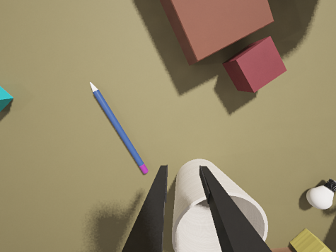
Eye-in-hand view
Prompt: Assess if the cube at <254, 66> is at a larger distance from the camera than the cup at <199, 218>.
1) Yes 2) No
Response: 2

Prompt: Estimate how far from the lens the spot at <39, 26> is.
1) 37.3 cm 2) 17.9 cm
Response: 2

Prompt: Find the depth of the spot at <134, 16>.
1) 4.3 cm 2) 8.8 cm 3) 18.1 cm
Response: 3

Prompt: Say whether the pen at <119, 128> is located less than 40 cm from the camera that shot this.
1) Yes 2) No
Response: 1

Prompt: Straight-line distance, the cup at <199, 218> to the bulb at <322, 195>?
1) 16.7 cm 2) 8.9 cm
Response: 1

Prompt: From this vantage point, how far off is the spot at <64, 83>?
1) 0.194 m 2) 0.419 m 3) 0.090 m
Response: 1

